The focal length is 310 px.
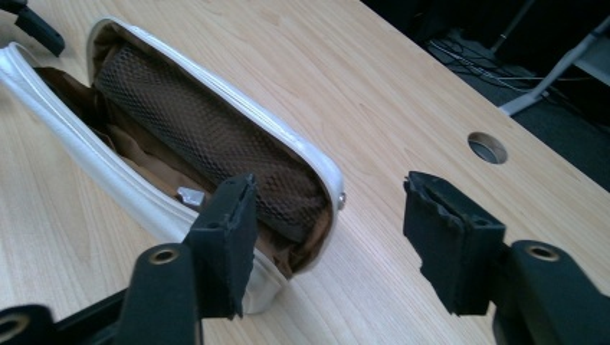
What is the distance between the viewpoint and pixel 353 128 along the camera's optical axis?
338mm

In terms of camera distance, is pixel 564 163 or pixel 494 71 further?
pixel 494 71

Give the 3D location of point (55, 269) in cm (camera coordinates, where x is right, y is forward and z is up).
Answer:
(-16.2, 20.2, -6.4)

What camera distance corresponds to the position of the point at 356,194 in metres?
0.287

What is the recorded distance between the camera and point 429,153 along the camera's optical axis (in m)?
0.340

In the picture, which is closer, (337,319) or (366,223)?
(337,319)

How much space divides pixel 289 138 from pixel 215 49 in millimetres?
259

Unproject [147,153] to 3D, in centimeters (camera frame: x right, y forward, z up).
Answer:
(-12.5, 24.9, 1.5)

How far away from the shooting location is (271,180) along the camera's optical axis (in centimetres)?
18.4

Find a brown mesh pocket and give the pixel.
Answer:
[207,135]

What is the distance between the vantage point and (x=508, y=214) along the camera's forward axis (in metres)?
0.310

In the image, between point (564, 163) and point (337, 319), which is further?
point (564, 163)

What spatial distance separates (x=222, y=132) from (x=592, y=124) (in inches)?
92.51

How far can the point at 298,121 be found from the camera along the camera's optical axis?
32.7 cm

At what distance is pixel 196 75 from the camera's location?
18.6 centimetres

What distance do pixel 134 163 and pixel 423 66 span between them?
0.388m

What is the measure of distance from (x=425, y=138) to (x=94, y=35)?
0.319 metres

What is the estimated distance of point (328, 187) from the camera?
0.174m
